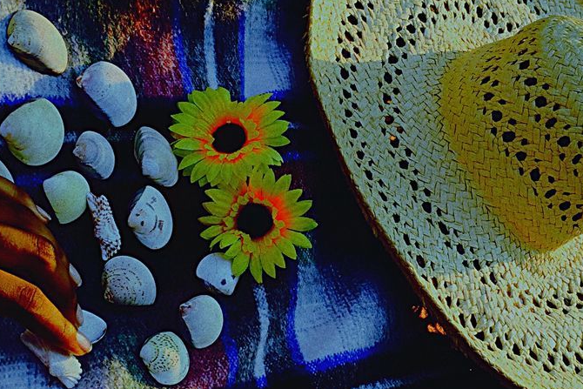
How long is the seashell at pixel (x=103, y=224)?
3.8 centimetres
